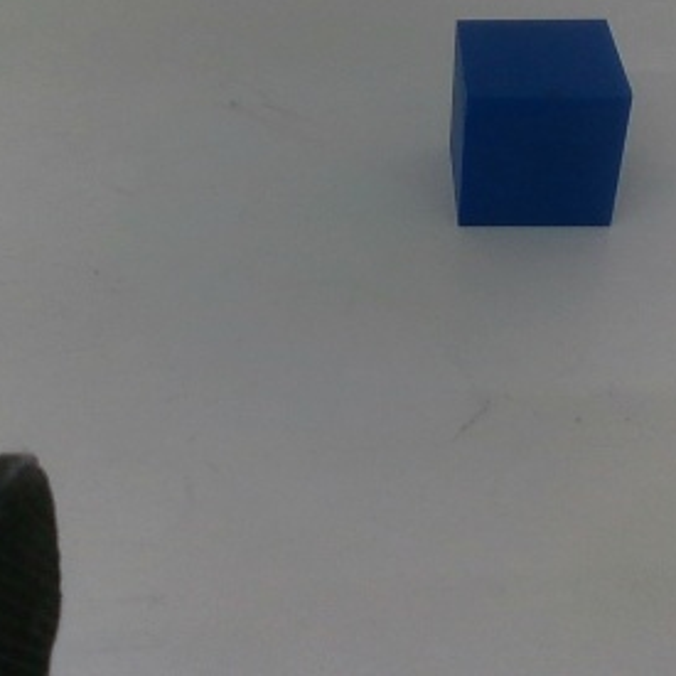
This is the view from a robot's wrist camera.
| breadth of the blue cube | 2.1in |
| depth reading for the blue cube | 13.5in |
